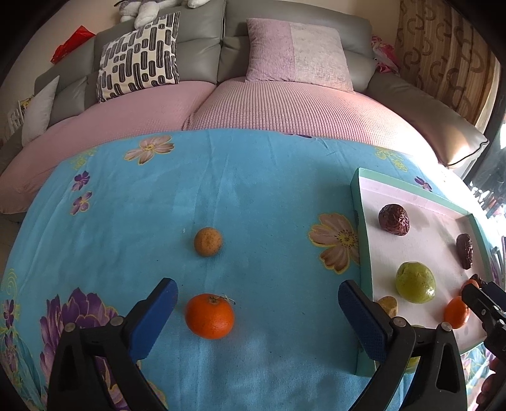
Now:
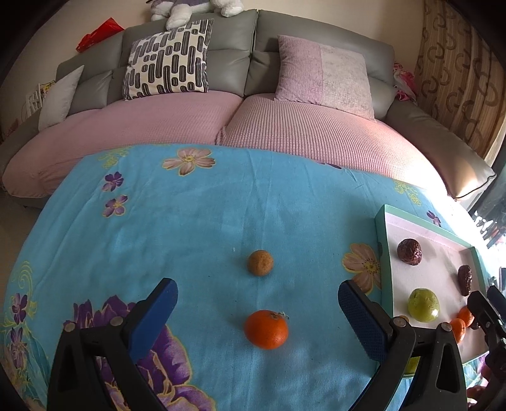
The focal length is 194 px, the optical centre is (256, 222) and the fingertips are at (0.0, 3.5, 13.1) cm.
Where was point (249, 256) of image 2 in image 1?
[195, 236]
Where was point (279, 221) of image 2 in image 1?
[234, 196]
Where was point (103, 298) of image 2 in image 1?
[68, 292]
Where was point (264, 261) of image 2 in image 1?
[207, 239]
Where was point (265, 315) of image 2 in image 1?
[202, 299]
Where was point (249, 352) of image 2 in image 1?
[195, 341]
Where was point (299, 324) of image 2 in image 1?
[252, 309]
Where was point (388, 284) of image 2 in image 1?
[366, 256]
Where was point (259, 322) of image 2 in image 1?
[196, 307]
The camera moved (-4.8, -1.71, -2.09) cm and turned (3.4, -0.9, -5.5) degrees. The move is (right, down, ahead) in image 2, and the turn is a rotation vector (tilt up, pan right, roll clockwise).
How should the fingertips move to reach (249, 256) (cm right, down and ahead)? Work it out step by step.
In image 1: (195, 236)
Lens distortion: small
Without the rotation = (195, 236) rotated by (-3.4, 0.9, 5.5) degrees = (196, 242)
Disparity in x = 196 − 249 = -53 px
Pixels from centre = 196 − 256 = -60 px
Depth = (focal length × move right − pixels from centre × move ahead) / disparity = (194 × (-4.8) − (-60) × (-2.09)) / (-53) = (-931.2 − 125.4) / (-53) = -1056.6 / (-53) = 19.9 cm
Right of the camera = (x − centre x) × depth / focal length = (249 − 256) × 19.9 / 194 = -0.7 cm
Down from the camera = (y − centre y) × depth / focal length = (256 − 222) × 19.9 / 194 = 3.5 cm
From the fingertips = (right, down, depth) − fingertips = (-0.7, 3.5, 19.9) − (0.0, 3.5, 13.1) = (-0.7, 0.0, 6.8) cm
Between the fingers? no
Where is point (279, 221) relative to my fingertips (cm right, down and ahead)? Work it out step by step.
In image 1: (234, 196)
Lens distortion: small
Without the rotation = (234, 196) rotated by (-3.4, 0.9, 5.5) degrees = (239, 206)
Disparity in x = 239 − 279 = -40 px
Pixels from centre = 239 − 256 = -17 px
Depth = (focal length × move right − pixels from centre × move ahead) / disparity = (194 × (-4.8) − (-17) × (-2.09)) / (-40) = (-931.2 − 35.53) / (-40) = -966.73 / (-40) = 24.2 cm
Right of the camera = (x − centre x) × depth / focal length = (279 − 256) × 24.2 / 194 = 2.9 cm
Down from the camera = (y − centre y) × depth / focal length = (221 − 222) × 24.2 / 194 = -0.1 cm
From the fingertips = (right, down, depth) − fingertips = (2.9, -0.1, 24.2) − (0.0, 3.5, 13.1) = (2.9, -3.6, 11.1) cm
Between the fingers? no
